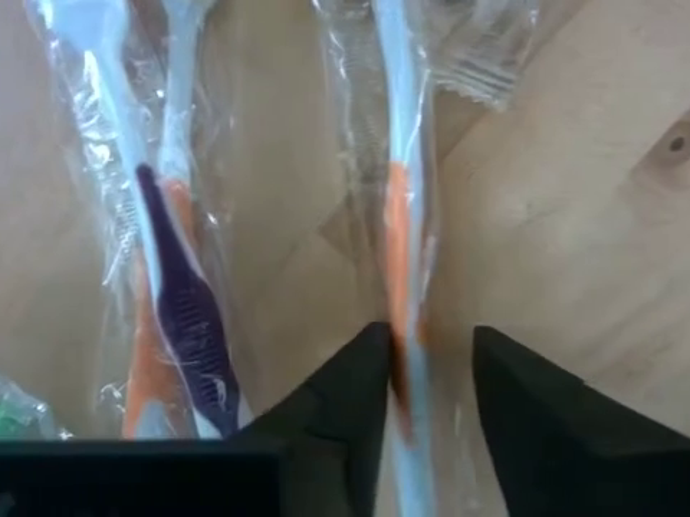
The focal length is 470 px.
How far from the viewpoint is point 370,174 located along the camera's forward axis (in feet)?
0.319

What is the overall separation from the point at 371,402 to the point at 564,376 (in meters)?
0.033

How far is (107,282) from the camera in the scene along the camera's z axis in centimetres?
10.9

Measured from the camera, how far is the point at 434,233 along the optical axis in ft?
0.315

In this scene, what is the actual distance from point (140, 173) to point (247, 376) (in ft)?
0.162

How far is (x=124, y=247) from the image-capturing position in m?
0.102

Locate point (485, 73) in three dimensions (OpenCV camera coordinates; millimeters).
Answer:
(28, -37, 91)

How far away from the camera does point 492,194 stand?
95 millimetres

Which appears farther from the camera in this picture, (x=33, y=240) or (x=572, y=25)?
(x=33, y=240)

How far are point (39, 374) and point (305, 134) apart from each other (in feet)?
0.276

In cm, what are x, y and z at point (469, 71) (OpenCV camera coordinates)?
(2.5, -3.7, 9.1)

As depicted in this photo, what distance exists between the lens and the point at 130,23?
0.308 ft

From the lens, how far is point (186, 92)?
0.093 metres

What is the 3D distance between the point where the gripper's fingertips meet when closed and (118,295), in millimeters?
72

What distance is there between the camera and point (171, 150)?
9.4cm

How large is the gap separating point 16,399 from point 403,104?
0.351 ft

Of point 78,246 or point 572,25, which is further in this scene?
point 78,246

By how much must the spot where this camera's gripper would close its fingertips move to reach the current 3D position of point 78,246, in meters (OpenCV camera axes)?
(-0.079, -0.023, 0.000)

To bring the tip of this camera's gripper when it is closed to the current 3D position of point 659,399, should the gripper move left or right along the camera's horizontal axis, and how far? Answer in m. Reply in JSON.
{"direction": "right", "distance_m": 0.050}

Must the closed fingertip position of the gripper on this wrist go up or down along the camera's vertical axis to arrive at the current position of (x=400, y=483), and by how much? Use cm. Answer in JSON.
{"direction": "down", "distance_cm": 3.0}

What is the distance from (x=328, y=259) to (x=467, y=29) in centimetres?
5.4

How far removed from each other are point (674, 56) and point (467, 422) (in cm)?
8.6

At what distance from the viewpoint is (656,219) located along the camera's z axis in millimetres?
91

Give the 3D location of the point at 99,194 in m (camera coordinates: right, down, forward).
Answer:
(-0.051, -0.013, 0.102)
